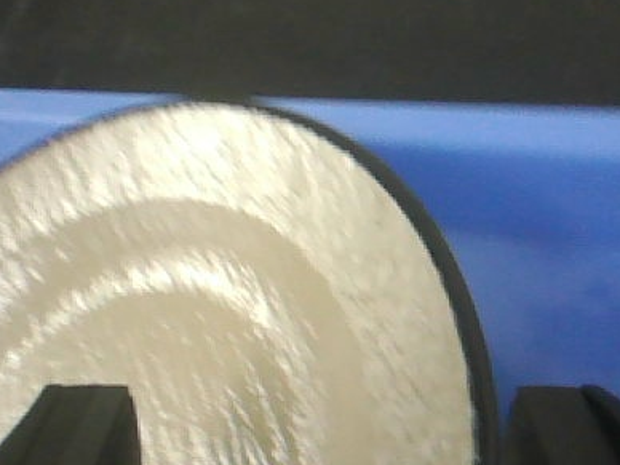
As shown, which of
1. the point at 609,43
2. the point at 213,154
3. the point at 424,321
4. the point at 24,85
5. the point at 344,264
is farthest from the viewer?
the point at 24,85

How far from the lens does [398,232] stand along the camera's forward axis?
18.0 centimetres

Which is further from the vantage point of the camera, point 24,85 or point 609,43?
point 24,85

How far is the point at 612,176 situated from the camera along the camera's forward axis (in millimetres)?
220

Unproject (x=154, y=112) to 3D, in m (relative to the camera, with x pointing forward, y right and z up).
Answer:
(0.235, -0.046, 0.035)

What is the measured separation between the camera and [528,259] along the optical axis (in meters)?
0.24

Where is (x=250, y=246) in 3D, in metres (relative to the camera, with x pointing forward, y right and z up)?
(0.214, -0.016, -0.004)

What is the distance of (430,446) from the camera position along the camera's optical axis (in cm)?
15.6

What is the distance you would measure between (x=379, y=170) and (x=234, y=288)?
0.05m

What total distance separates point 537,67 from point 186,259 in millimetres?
150

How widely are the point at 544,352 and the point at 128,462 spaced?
0.494ft

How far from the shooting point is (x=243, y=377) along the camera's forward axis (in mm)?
205

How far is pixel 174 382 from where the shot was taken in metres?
0.21

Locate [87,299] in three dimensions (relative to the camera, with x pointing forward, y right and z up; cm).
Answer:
(23.8, -6.6, -2.0)

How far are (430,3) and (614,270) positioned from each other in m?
0.15

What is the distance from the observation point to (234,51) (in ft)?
1.19

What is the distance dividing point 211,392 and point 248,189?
0.179ft

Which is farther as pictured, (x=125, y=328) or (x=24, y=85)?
(x=24, y=85)

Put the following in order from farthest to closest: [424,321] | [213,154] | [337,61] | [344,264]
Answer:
[337,61]
[213,154]
[344,264]
[424,321]

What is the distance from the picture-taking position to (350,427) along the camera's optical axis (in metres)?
0.18

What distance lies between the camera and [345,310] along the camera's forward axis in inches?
7.40

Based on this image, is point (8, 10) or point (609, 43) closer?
point (609, 43)
